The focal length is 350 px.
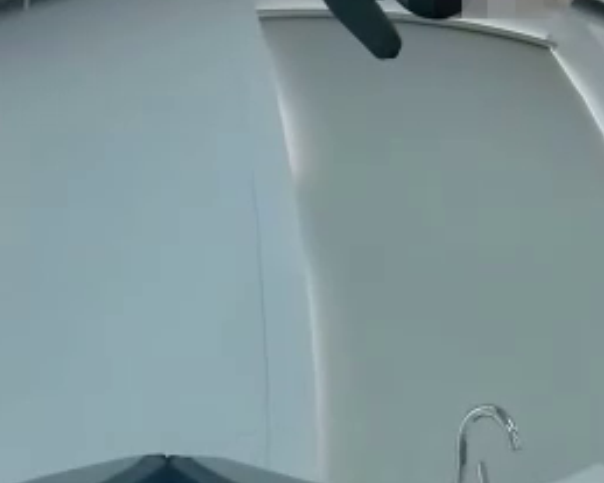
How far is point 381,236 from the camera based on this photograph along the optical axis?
1041 mm

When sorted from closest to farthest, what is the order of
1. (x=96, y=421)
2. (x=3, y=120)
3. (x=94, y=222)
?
(x=96, y=421) < (x=94, y=222) < (x=3, y=120)

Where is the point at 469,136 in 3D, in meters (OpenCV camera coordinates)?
(0.610, -0.373, 1.290)

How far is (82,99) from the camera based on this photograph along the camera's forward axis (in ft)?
3.033

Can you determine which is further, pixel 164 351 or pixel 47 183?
pixel 47 183

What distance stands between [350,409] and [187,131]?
834 millimetres

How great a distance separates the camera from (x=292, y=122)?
1172mm

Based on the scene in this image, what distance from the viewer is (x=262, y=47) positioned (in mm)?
1118

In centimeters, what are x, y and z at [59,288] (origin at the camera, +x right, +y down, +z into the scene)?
(-54.9, 10.1, 66.8)

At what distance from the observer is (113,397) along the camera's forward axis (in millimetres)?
597

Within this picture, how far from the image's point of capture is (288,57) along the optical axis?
4.325ft

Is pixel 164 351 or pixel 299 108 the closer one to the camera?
pixel 164 351

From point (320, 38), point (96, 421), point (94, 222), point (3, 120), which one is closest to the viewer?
point (96, 421)

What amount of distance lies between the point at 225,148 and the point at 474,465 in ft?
3.096

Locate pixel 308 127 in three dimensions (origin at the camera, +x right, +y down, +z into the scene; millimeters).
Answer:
(33, -374, 1174)

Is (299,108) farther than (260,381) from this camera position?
Yes

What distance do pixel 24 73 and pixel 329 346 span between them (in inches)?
54.12

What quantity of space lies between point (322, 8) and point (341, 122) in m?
0.661

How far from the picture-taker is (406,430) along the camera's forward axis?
0.829 meters

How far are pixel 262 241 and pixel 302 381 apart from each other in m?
0.321

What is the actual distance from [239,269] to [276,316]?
13.2cm

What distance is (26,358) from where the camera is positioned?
1.916 feet

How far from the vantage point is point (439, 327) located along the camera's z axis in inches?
37.78
